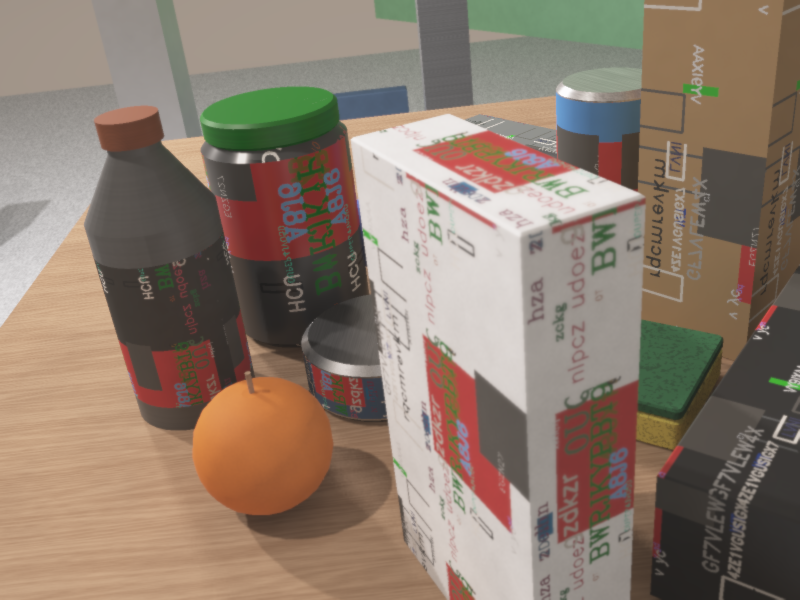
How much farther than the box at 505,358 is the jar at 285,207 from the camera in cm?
around 24.2 centimeters

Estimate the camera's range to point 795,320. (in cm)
around 37.4 centimeters

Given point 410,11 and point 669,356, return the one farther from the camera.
point 410,11

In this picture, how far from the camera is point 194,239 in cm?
around 41.1 centimeters

